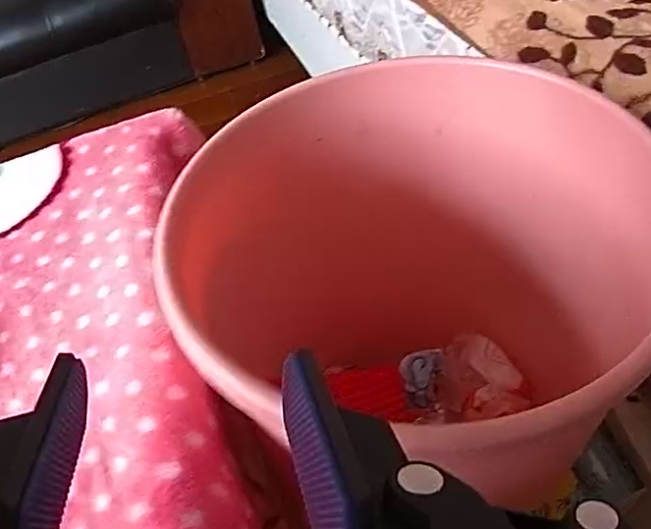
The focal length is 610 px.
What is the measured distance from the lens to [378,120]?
0.327 metres

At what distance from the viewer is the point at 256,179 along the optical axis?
11.72 inches

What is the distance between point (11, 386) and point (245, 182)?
0.485 ft

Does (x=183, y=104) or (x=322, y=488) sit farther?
(x=183, y=104)

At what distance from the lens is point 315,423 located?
101 mm

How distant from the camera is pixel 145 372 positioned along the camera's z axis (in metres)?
0.225

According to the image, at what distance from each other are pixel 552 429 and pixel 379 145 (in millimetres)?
210

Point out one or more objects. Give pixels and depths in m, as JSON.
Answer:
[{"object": "pink bin", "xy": [430, 238], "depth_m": 0.373}]

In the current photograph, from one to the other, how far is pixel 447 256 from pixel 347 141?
0.105 meters

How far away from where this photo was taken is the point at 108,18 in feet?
3.883

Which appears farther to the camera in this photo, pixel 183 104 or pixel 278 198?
pixel 183 104

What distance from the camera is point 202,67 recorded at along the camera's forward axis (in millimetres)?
1364

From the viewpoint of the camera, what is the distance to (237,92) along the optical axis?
52.61 inches

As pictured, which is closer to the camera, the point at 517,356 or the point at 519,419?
the point at 519,419

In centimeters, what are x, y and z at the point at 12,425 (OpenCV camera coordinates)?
(-5.0, 2.7, 8.7)

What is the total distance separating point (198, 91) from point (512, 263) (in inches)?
45.51

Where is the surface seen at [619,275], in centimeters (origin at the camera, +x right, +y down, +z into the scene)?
(14.8, 0.8, 27.8)

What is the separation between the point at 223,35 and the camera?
1.328 m
